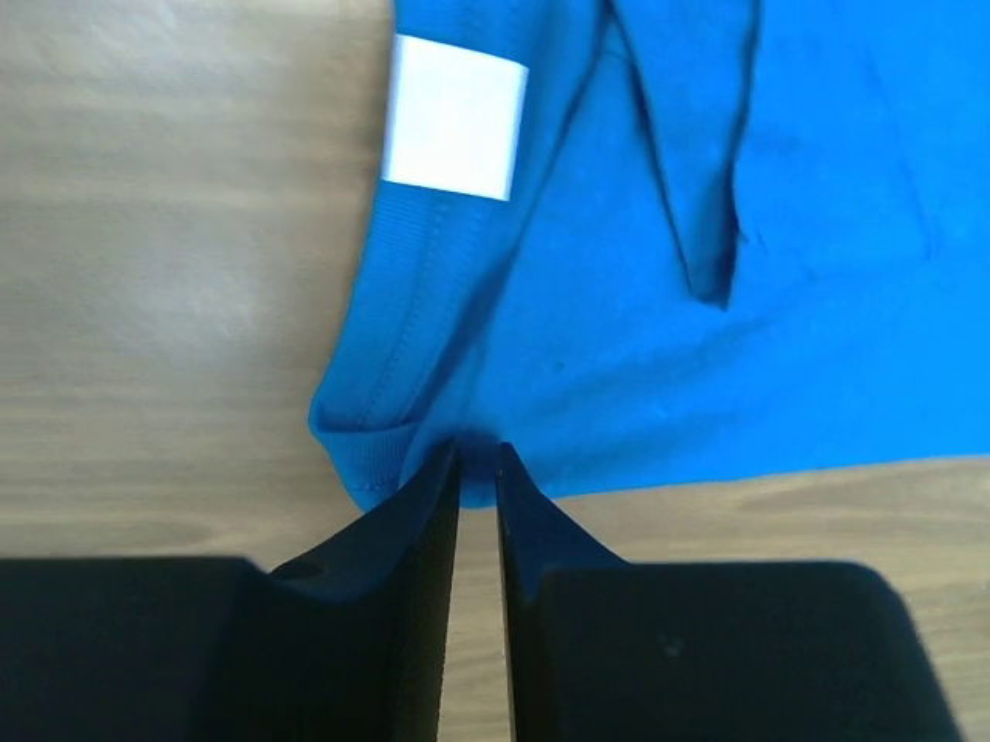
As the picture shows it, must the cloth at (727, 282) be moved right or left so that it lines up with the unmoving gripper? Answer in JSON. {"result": "left"}
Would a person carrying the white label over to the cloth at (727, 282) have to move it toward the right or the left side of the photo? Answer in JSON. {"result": "right"}
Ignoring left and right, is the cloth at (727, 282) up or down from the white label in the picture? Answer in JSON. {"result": "down"}
